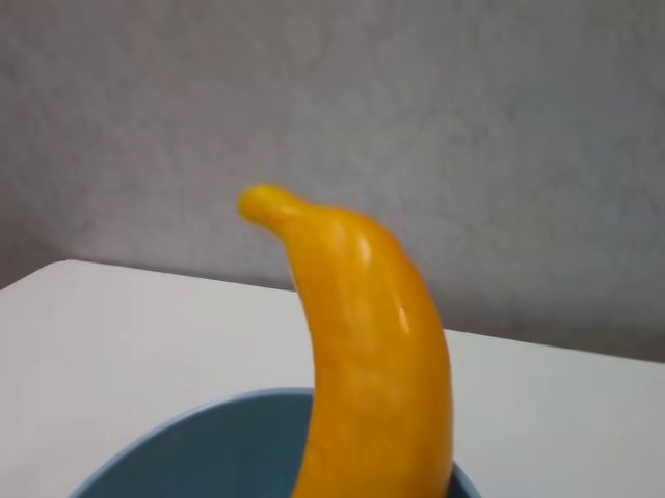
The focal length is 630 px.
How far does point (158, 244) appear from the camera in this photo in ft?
2.475

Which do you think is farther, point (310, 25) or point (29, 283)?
point (29, 283)

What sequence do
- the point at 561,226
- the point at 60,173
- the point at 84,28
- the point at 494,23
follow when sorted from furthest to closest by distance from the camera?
1. the point at 60,173
2. the point at 84,28
3. the point at 561,226
4. the point at 494,23

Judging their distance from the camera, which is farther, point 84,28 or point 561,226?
point 84,28

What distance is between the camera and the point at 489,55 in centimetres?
46.1

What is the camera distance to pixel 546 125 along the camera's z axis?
1.536 ft

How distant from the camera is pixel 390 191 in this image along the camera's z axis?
0.562m

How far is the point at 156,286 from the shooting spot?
0.725 m

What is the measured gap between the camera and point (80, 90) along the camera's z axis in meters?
0.679

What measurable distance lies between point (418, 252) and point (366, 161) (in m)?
0.097

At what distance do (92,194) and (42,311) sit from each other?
150 mm

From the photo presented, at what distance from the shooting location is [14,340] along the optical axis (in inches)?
25.65

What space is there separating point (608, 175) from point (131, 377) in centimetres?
42.9

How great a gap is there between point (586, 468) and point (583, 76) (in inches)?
10.32

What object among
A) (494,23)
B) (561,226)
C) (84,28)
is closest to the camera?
(494,23)

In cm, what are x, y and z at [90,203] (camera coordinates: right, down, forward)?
(-30.1, -5.7, 76.9)

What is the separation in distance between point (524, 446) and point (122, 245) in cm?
55.2

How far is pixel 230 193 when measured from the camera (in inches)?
25.89

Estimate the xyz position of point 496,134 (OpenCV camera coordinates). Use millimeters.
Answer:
(121, -90, 490)

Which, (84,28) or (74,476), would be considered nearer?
(74,476)

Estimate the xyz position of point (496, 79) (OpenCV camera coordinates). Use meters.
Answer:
(0.116, -0.127, 0.468)

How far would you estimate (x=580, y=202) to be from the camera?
48.8 centimetres

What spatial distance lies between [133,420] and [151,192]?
0.962 ft
